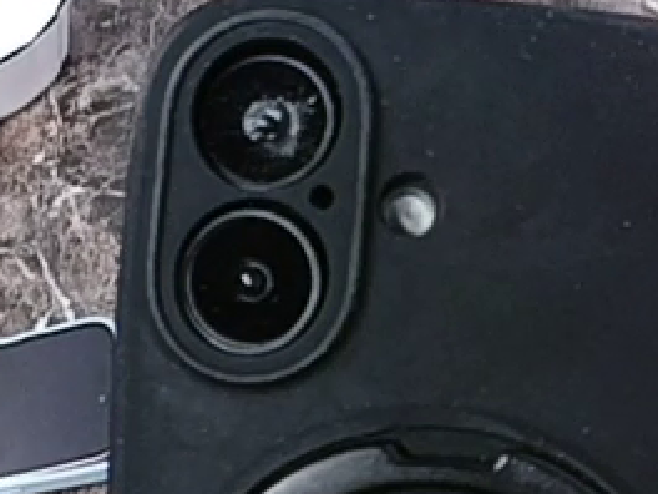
Query: Is the spot at (514, 38) less than 20 cm away from where the picture was taken? Return a boolean.
Result: true
Query: Which object lies further away from the lens, the spot at (21, 467) or the black phone case at (449, 432)?
Result: the spot at (21, 467)
Query: farther from camera: the spot at (631, 440) than the spot at (73, 190)? Return a boolean.
Result: false
Query: Camera distance of the spot at (584, 121)?
Result: 9 cm
